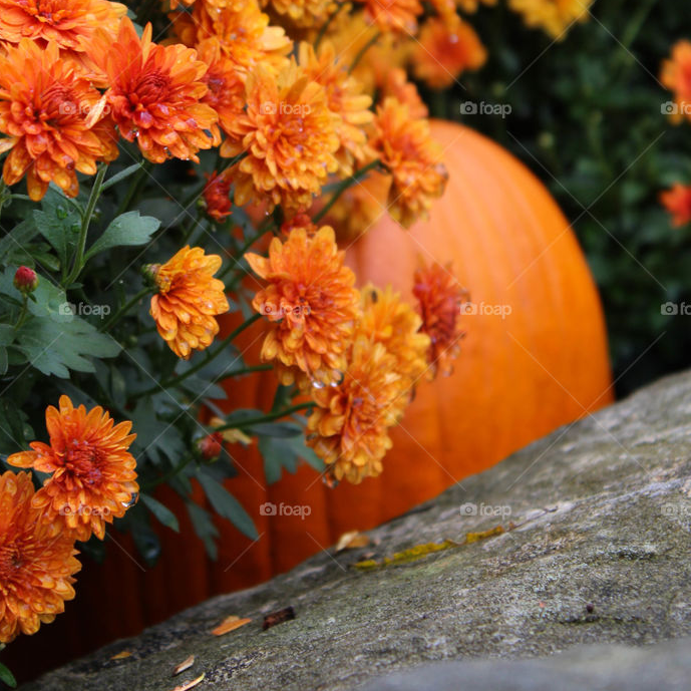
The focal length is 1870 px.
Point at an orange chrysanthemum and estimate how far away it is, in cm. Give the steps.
Pixel: (306, 306)
Opposite edges: (300, 229), (311, 383)
Apparent size = √((311 − 300)² + (383 − 229)²) = 154 px
True size ≈ 5.2 cm
Distance from the camera = focal length × true size ÷ apparent size = 1870 × 5.2 ÷ 154 = 63.1 cm
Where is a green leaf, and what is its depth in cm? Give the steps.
Pixel: (61, 334)
Opposite edges: (29, 305), (93, 366)
Apparent size = √((93 − 29)² + (366 − 305)²) = 88 px
True size ≈ 2.8 cm
Distance from the camera = focal length × true size ÷ apparent size = 1870 × 2.8 ÷ 88 = 59.5 cm
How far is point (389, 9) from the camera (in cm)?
75.0
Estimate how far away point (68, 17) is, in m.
0.583
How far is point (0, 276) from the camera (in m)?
0.605
